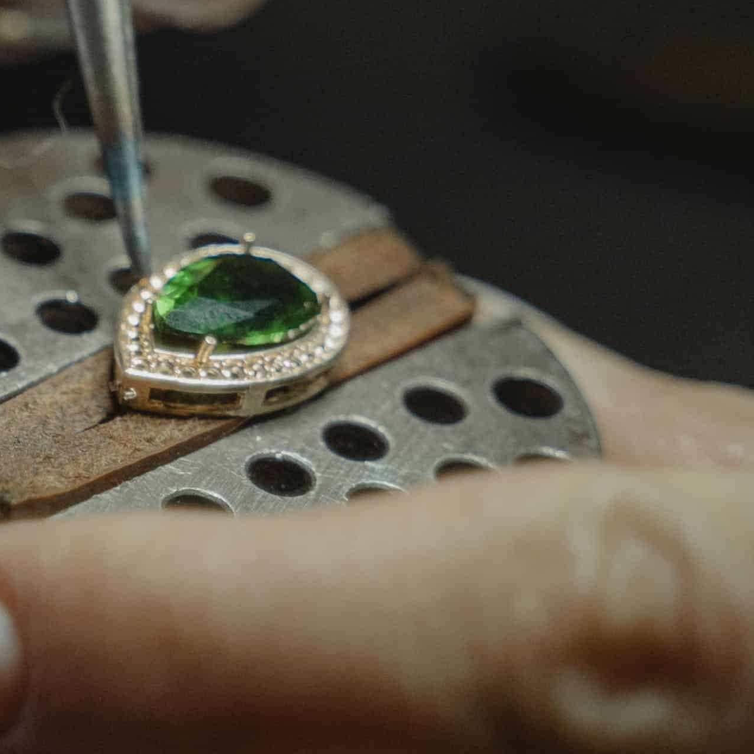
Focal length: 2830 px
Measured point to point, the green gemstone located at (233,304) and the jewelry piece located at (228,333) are 3 mm apart.
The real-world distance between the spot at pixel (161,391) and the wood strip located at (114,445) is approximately 4 mm.
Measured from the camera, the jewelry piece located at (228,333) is 162 mm away.
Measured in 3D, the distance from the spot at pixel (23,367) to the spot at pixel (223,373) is 11 mm.
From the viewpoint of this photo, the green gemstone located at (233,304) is 164 mm away.
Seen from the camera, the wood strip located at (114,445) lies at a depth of 156 mm.
